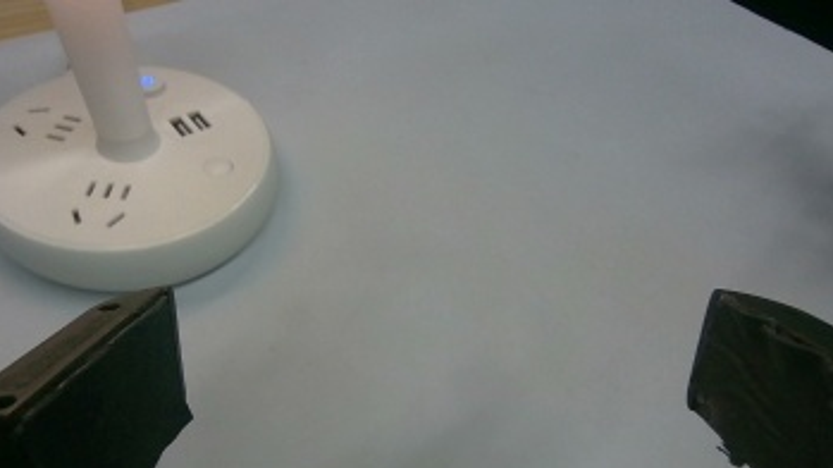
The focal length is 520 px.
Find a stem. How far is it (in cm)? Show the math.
Position in the image: (108, 82)
Edge pixels: (79, 84), (135, 63)
Size in pixels = √((135 - 79)² + (84 - 63)²) = 60 px
Real size ≈ 2.1 cm
Depth = focal length · real size / size in pixels = 520 · 2.1 / 60 = 18.2 cm
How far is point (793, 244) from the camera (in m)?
0.288
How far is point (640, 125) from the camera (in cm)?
33.5
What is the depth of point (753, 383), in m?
0.075
